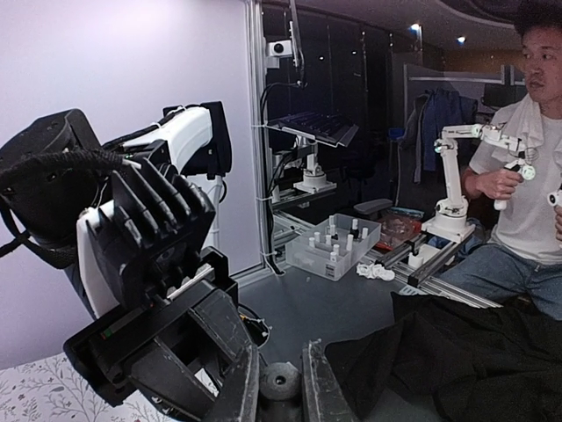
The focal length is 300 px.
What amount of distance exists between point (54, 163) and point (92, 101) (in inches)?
20.47

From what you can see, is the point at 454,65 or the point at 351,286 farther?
the point at 454,65

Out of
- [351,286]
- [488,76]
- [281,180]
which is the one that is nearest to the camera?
[351,286]

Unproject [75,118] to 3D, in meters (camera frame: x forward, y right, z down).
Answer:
(0.148, -0.124, -0.054)

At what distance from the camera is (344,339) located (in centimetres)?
54.0

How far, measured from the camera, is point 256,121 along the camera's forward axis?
2.256ft

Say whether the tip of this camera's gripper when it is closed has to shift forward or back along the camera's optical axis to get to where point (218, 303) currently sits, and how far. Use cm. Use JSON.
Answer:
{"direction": "forward", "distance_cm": 4.1}

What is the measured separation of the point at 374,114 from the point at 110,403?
13.445ft

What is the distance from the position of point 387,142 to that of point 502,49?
6.994 ft

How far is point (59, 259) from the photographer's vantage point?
14.5 cm

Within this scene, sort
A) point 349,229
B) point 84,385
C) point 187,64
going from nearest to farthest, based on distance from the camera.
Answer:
point 84,385 < point 187,64 < point 349,229

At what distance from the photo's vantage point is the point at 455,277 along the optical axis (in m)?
0.712

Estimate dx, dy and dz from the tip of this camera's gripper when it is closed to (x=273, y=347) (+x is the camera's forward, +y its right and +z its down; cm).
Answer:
(44.0, -1.0, 21.9)

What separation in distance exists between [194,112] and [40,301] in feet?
1.738

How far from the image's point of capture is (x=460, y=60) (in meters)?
3.308

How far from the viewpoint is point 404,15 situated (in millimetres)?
3239

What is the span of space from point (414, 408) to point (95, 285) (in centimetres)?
48.2

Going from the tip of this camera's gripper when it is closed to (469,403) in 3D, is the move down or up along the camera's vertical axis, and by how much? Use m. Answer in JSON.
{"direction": "down", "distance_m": 0.248}

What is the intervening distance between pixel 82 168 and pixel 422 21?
180.74 inches

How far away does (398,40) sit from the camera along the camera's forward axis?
3504 millimetres

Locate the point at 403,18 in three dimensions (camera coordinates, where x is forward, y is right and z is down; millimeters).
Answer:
(3283, 1708, -2573)

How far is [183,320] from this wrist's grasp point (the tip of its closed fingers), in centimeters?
5.6

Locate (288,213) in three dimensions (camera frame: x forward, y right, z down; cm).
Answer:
(123.8, 4.2, 2.6)

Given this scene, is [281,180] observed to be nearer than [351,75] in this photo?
Yes

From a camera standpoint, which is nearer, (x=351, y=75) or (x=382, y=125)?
(x=351, y=75)

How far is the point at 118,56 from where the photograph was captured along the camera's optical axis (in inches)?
18.96

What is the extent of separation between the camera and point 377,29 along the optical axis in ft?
11.232
